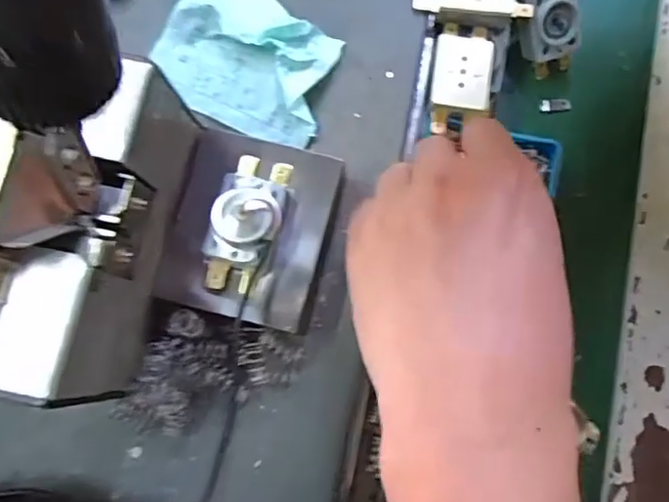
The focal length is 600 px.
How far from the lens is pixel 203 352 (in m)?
0.269

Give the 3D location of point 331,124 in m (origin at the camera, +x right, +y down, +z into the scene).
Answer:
(-0.001, -0.063, 0.299)

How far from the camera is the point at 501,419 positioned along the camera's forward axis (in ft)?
0.538

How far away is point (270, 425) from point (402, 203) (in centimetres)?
12.6

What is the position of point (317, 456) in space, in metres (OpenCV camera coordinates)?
(-0.007, 0.092, 0.269)

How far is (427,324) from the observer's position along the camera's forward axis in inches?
7.05

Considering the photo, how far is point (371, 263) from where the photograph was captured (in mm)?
205

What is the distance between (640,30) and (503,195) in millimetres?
203

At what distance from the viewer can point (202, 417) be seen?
0.277 metres

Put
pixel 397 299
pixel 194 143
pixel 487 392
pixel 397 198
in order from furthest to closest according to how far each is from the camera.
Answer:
pixel 194 143, pixel 397 198, pixel 397 299, pixel 487 392

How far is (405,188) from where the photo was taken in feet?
0.726

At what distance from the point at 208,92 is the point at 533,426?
22.2cm

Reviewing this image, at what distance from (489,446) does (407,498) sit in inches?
1.03

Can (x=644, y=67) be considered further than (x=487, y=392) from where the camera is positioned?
Yes

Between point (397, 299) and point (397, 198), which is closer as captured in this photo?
point (397, 299)

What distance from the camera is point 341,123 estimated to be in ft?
0.980

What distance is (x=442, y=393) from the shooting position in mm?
170

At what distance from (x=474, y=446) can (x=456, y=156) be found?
0.340 ft

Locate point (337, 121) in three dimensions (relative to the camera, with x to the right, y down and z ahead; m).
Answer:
(0.002, -0.065, 0.299)

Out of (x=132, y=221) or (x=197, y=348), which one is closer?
(x=132, y=221)

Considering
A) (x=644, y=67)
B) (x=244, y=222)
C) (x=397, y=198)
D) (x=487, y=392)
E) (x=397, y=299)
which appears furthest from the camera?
(x=644, y=67)

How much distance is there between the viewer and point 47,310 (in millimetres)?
209

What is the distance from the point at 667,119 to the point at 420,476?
26.2 cm
